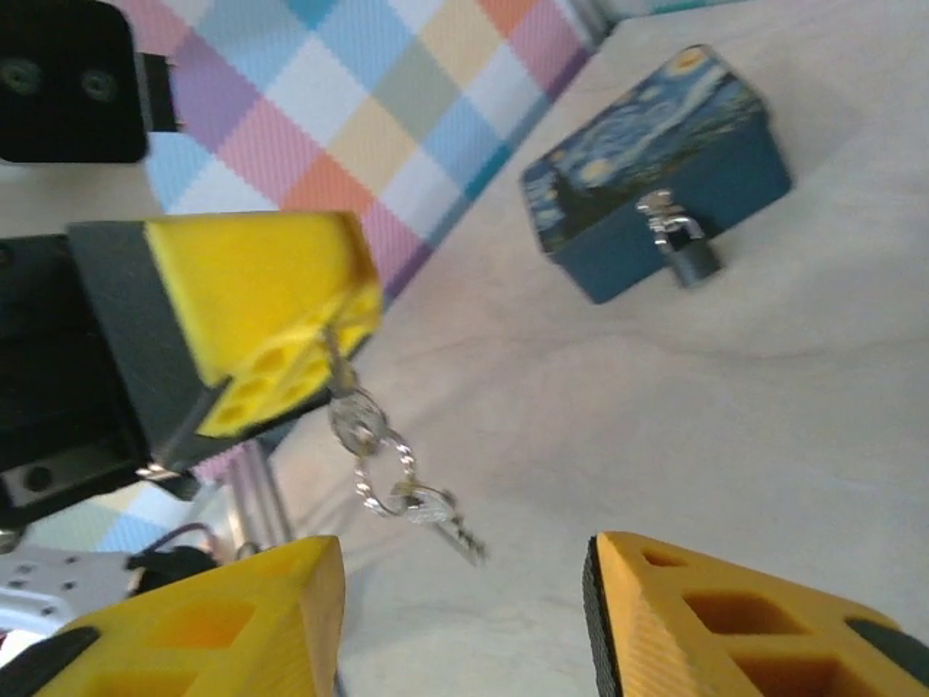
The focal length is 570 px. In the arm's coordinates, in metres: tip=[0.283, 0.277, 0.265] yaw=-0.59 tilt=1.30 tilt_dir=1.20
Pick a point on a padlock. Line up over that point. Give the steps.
Padlock: pixel (682, 250)
Spot straight below the gripper: below the image
Offset right in the image: about 0.031 m
Offset up in the image: about 0.293 m
Image right, in the arm's axes = (cos(yaw), sin(yaw)) = (cos(-0.59), sin(-0.59)) = (0.831, -0.556)
Image up, in the arm's axes = (-sin(yaw), cos(yaw)) = (0.556, 0.831)
Move = offset right * image right + offset up * image up = 0.031 * (0.831, -0.556) + 0.293 * (0.556, 0.831) = (0.189, 0.226) m
Target = tip + move = (0.283, 0.277) + (0.189, 0.226) = (0.472, 0.503) m
Length of the move = sqrt(0.189^2 + 0.226^2) = 0.295 m
Lined up already (within 0.02 m)? 0.295 >= 0.02, so no
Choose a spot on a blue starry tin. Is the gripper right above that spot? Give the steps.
Blue starry tin: pixel (661, 167)
Spot straight below the gripper: below the image
Offset right in the image: about 0.045 m
Offset up in the image: about 0.325 m
Image right, in the arm's axes = (cos(yaw), sin(yaw)) = (cos(-0.59), sin(-0.59)) = (0.831, -0.556)
Image up, in the arm's axes = (-sin(yaw), cos(yaw)) = (0.556, 0.831)
Move = offset right * image right + offset up * image up = 0.045 * (0.831, -0.556) + 0.325 * (0.556, 0.831) = (0.218, 0.245) m
Target = tip + move = (0.283, 0.277) + (0.218, 0.245) = (0.501, 0.522) m
Length of the move = sqrt(0.218^2 + 0.245^2) = 0.328 m
Lined up (within 0.02 m)? 0.328 >= 0.02, so no
